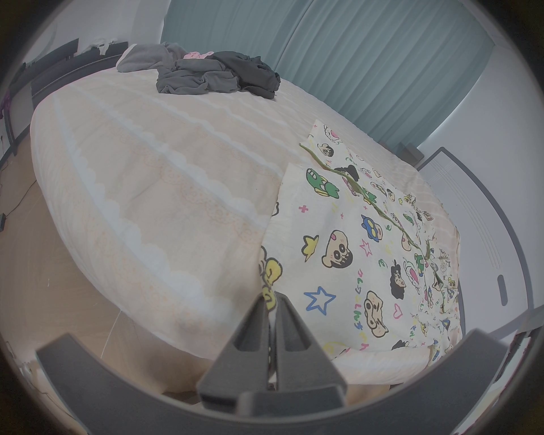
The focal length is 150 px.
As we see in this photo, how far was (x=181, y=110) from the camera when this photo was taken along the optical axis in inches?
7.06

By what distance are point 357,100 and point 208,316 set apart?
1.765 metres

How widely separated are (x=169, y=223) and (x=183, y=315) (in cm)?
6.6

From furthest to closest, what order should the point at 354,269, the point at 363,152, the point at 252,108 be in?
1. the point at 363,152
2. the point at 252,108
3. the point at 354,269

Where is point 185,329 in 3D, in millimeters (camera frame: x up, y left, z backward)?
(-73, 56, -73)

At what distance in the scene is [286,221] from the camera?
5.21 inches

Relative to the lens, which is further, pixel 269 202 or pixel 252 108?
pixel 252 108

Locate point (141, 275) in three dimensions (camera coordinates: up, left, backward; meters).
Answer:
(-0.039, 0.088, -0.075)

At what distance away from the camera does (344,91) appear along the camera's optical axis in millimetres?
1026

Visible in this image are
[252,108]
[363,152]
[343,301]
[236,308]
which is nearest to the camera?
[236,308]

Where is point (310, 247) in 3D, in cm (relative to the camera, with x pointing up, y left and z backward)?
(-2.6, -3.5, -12.8)

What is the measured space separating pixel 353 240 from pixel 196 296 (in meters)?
0.164

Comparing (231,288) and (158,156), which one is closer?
(231,288)

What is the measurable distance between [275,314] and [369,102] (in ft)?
5.817

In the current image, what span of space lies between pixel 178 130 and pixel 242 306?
20.6cm

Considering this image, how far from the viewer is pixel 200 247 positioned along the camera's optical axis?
3.87 inches

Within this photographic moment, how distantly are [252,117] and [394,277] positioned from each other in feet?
1.176

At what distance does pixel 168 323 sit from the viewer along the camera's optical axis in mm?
70

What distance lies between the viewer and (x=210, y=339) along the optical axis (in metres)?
0.076

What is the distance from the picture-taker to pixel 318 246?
132 millimetres

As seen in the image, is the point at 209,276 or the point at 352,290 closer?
the point at 209,276

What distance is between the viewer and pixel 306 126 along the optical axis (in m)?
0.334

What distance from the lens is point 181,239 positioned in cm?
9.5
